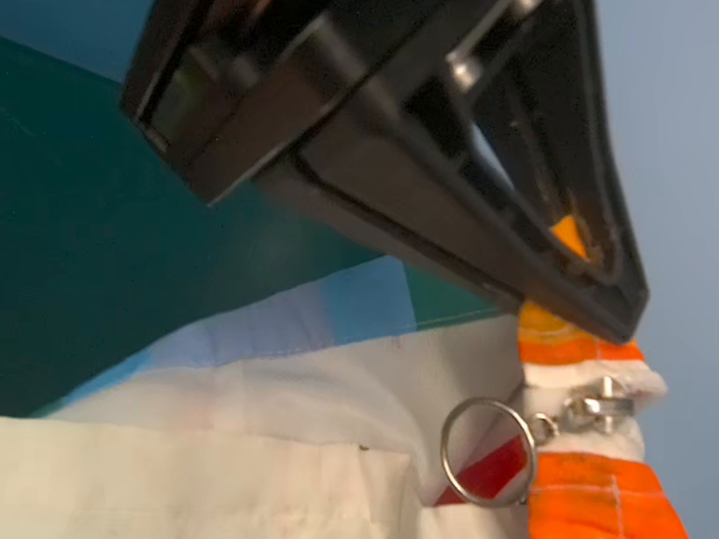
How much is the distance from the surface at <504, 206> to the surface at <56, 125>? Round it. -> About 48 cm
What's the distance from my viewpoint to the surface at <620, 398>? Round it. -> About 12 cm
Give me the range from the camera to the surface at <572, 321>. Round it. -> About 11 cm
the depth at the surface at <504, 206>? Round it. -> About 10 cm
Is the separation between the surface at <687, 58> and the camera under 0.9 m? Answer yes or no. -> Yes
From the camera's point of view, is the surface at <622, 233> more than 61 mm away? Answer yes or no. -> Yes
